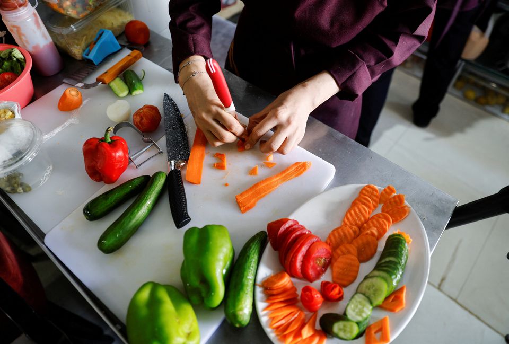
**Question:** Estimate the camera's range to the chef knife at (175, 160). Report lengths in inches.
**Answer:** 38.9 in

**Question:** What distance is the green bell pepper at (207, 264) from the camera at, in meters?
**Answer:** 0.780 m

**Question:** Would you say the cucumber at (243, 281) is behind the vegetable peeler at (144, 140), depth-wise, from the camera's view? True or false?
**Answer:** false

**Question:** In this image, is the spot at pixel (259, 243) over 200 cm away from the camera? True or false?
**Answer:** false

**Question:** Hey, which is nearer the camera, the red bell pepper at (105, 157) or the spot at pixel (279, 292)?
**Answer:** the spot at pixel (279, 292)

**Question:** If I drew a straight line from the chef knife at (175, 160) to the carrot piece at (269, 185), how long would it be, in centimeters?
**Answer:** 20.3 cm

